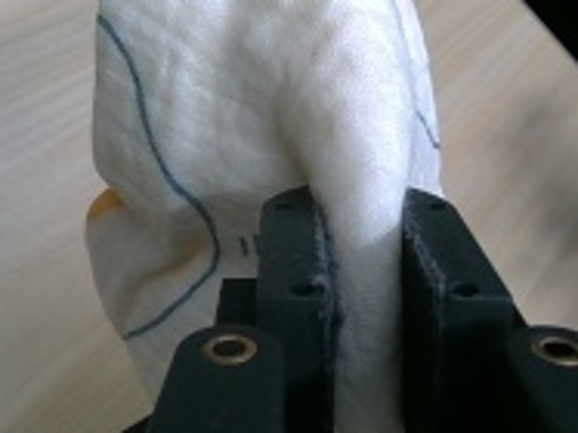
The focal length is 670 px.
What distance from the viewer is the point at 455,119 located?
35.3 cm

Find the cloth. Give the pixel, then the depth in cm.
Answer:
[258, 63], 10.6 cm

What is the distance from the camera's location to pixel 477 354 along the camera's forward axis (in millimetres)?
76

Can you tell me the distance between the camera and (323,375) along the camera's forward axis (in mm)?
80

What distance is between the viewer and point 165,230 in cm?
13.8

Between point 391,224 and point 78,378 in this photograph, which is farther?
point 78,378

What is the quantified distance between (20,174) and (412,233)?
177mm

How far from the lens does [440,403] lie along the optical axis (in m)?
0.079

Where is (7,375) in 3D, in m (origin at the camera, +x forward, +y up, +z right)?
(0.203, -0.048, -0.084)

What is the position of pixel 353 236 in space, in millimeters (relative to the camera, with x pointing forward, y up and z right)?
(94, -3, 9)

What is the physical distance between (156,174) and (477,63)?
0.985 ft

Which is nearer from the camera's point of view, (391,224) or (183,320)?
(391,224)

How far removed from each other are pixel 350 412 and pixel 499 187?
0.279 m

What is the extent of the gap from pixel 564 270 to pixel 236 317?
29.8 centimetres

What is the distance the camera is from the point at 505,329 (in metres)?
0.076

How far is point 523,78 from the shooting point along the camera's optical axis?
1.302 feet

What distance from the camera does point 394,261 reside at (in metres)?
0.093

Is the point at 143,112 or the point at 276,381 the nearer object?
the point at 276,381
